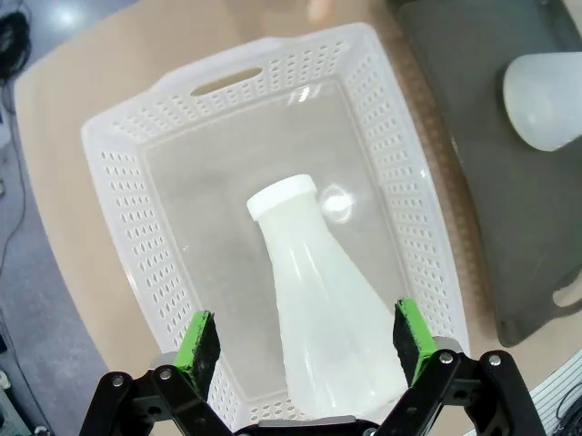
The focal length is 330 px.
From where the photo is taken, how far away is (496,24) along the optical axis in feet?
0.874

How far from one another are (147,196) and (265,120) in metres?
0.117

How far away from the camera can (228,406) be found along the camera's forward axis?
254 millimetres

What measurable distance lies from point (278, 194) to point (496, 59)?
0.910 ft

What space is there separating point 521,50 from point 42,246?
5.000 ft

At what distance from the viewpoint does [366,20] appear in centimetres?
26.3

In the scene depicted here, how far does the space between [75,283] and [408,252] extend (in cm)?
31.1

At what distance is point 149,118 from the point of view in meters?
0.214

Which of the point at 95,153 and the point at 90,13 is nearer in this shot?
the point at 95,153

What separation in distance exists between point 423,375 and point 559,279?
344 mm

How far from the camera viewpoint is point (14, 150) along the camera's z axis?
1.009 m

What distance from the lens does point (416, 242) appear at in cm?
24.6

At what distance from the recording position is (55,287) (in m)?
1.086

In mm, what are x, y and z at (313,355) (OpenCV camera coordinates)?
(15, 91, 214)

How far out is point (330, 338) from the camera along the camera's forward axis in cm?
21.2

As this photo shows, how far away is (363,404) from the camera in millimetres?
204

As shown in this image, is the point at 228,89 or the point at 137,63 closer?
the point at 228,89

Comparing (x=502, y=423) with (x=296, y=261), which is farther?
(x=296, y=261)

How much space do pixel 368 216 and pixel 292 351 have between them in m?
0.130

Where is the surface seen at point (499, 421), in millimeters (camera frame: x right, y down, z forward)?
(66, 63, 75)

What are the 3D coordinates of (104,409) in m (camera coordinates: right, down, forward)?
(-0.061, 0.061, 0.083)

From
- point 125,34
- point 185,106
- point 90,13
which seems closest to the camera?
point 185,106

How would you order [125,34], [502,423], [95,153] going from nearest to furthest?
1. [502,423]
2. [95,153]
3. [125,34]
